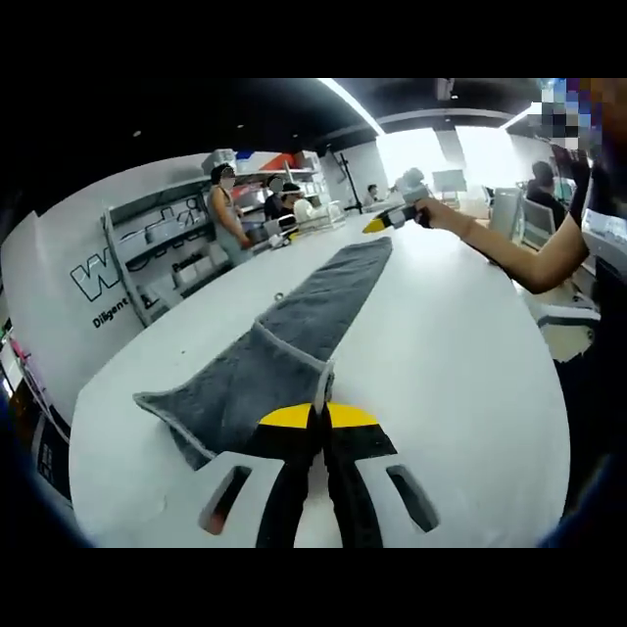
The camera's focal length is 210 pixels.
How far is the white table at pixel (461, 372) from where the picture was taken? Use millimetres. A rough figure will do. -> Somewhere near 157 mm.
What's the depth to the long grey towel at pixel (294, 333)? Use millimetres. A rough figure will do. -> The long grey towel at pixel (294, 333) sits about 296 mm away.
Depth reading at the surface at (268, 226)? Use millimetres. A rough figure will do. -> Depth: 2266 mm.
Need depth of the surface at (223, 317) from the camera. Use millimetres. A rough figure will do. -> Looks like 471 mm.
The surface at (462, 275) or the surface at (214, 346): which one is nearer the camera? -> Pretty sure it's the surface at (462, 275).
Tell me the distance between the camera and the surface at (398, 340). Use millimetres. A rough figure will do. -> That's 229 mm.
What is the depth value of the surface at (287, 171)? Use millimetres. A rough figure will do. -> 3126 mm, roughly.
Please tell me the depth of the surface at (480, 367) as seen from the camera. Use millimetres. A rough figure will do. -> Its depth is about 151 mm.
